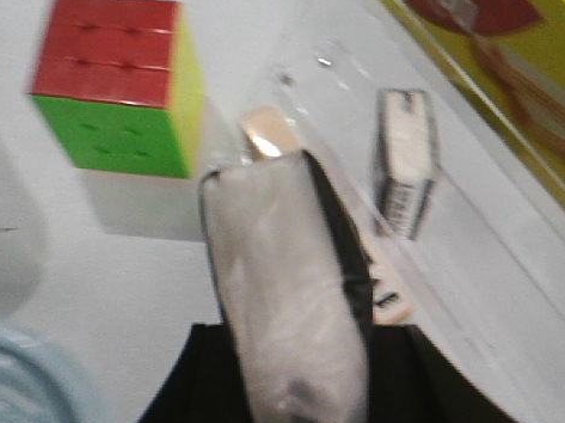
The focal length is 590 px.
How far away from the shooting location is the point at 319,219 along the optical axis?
0.345 feet

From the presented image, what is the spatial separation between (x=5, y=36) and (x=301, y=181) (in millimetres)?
486

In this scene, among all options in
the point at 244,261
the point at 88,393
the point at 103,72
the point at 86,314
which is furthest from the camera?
the point at 86,314

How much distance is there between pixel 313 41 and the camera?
1.683 feet

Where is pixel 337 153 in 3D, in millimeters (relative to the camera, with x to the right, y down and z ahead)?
(43, -45, 457)

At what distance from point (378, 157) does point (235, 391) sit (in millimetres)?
232

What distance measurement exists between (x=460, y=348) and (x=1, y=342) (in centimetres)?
29.2

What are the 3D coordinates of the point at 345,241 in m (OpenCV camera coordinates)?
(0.011, 0.005, 0.105)

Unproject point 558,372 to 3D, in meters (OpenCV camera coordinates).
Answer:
(0.185, 0.107, 0.393)

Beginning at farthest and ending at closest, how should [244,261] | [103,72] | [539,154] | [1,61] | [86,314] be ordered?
[1,61] > [86,314] > [103,72] > [539,154] > [244,261]

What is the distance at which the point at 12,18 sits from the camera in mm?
517

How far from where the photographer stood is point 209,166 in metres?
0.45

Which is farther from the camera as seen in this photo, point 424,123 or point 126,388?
point 126,388

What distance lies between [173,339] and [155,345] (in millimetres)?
12

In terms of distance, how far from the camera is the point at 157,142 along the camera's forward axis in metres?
0.41

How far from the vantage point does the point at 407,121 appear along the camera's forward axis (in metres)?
0.30

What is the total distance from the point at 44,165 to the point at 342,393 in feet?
1.36

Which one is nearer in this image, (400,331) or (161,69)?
(400,331)

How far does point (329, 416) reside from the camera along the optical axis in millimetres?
90

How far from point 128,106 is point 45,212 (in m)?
0.12

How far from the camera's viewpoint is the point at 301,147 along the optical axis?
0.36 metres

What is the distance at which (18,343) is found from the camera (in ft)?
0.69

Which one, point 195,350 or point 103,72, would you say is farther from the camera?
point 103,72
